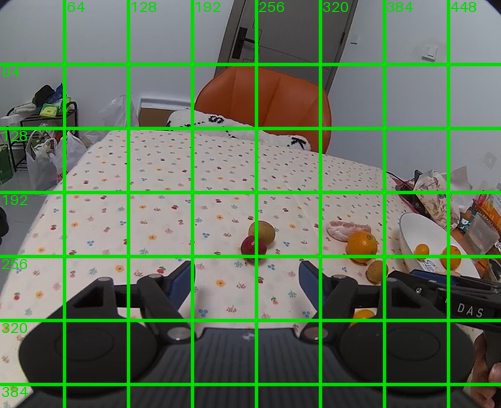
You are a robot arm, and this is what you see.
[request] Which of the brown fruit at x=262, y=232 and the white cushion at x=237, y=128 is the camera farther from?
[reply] The white cushion
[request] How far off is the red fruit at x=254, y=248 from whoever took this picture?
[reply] 8.3 inches
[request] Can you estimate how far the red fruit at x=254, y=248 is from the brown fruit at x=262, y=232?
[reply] 0.9 inches
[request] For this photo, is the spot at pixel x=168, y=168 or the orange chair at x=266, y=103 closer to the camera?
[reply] The spot at pixel x=168, y=168
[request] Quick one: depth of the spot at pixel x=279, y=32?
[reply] 50.3 inches
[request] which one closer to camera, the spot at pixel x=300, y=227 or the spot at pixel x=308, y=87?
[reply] The spot at pixel x=300, y=227
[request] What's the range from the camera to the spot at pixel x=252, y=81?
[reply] 29.5 inches
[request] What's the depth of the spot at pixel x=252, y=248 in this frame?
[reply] 8.3 inches
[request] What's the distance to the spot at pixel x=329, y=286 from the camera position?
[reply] 4.1 inches
